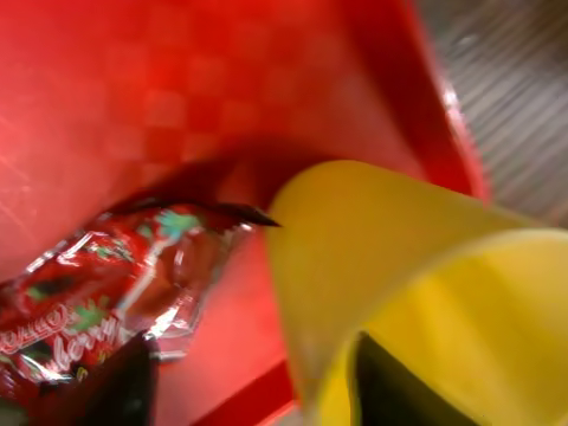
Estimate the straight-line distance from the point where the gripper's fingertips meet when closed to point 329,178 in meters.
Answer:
0.06

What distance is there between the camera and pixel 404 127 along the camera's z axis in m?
0.15

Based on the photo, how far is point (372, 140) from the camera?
151 mm

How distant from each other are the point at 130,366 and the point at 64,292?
0.06 m

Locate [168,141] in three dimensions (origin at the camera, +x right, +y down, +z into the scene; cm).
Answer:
(-4.0, -2.5, 13.0)

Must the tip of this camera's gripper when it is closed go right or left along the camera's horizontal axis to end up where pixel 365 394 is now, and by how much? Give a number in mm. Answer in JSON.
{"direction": "right", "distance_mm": 25}

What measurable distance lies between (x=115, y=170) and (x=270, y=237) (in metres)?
0.06

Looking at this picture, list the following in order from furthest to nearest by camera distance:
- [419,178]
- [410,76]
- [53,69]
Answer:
[419,178] > [410,76] > [53,69]

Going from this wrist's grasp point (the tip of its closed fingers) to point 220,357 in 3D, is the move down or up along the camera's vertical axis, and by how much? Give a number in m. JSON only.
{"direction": "down", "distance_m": 0.032}

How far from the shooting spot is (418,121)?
14.5cm

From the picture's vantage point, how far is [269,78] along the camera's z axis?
131 millimetres

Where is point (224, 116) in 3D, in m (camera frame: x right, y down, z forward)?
(-0.021, -0.033, 0.132)

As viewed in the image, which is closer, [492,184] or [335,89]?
[335,89]

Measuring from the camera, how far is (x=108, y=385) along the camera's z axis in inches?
2.67

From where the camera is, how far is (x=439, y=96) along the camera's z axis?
0.442 feet

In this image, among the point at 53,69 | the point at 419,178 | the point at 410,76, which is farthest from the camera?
the point at 419,178

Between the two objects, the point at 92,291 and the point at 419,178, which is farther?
the point at 419,178

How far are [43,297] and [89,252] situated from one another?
0.86 inches

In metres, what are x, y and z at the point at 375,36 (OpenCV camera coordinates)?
(0.030, -0.059, 0.129)

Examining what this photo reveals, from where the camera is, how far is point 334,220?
10.8cm

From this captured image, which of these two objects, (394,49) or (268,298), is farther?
(268,298)

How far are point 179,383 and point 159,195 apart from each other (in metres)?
0.09

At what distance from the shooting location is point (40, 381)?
124 mm

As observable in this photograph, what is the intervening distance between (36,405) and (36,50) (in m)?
0.12

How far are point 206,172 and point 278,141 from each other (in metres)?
0.03

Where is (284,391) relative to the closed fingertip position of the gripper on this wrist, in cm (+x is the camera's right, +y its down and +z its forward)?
(0.8, 4.8, 8.0)

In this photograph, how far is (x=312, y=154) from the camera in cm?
14.6
